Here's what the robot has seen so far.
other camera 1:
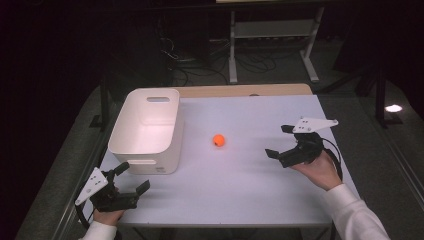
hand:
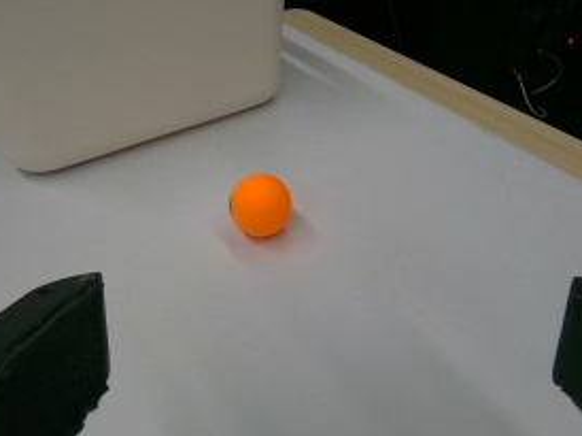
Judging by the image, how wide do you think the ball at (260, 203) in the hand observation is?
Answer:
about 3.8 centimeters
